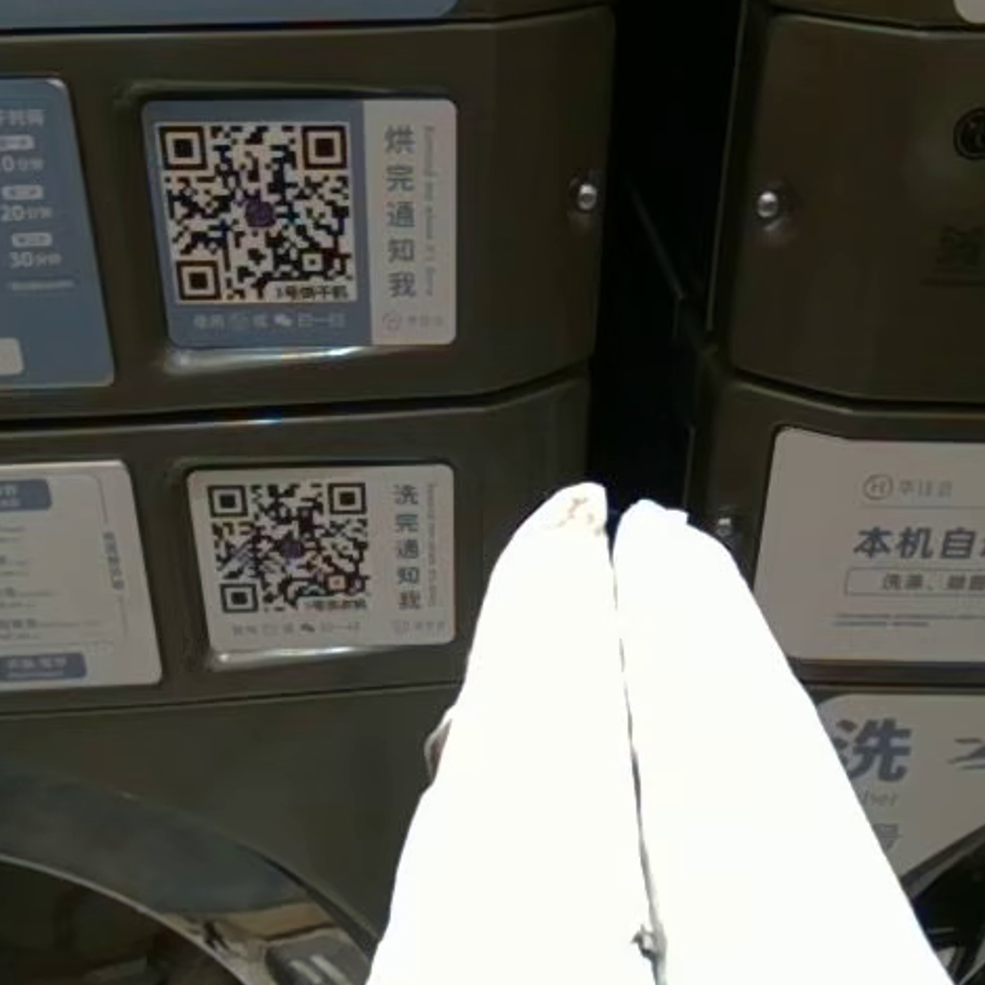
Question: Could you tell me the width of the QR label @ <255, 177>?
a. 4 centimetres
b. 10 centimetres
c. 3 centimetres
d. 6 centimetres
Answer: d

